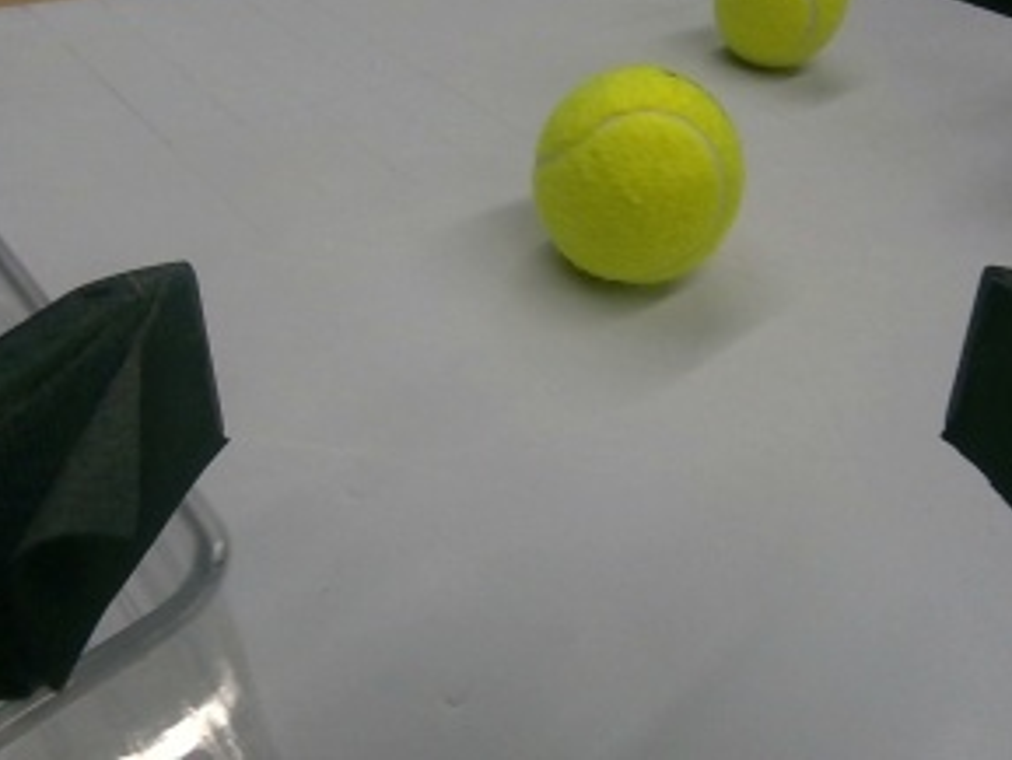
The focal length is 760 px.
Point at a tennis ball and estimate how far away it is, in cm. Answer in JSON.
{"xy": [639, 173], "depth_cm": 21.0}
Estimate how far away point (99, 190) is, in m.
0.26
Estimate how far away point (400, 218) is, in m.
0.26
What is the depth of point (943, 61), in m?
0.45
